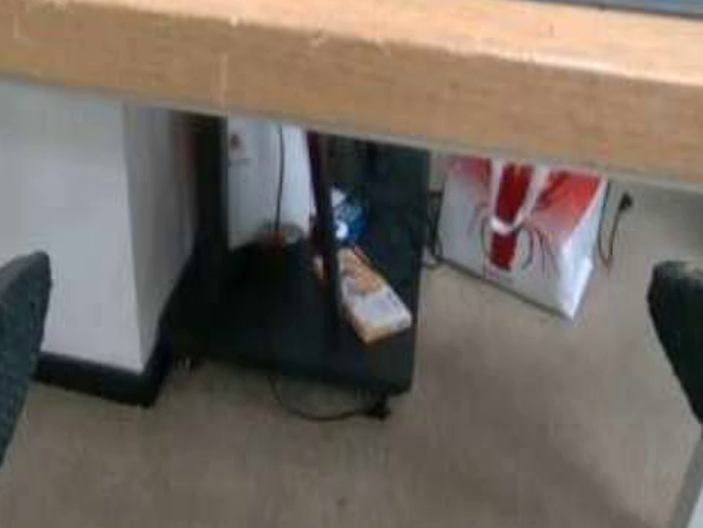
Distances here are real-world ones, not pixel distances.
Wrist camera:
The Euclidean distance from the spot at pixel x=537, y=432 to the spot at pixel x=186, y=451 measures 0.6 metres.
Measured from the camera, the spot at pixel x=83, y=30 is 0.2 metres away.
Out of the spot at pixel x=537, y=432 and the spot at pixel x=344, y=171, the one further from the camera is the spot at pixel x=344, y=171.
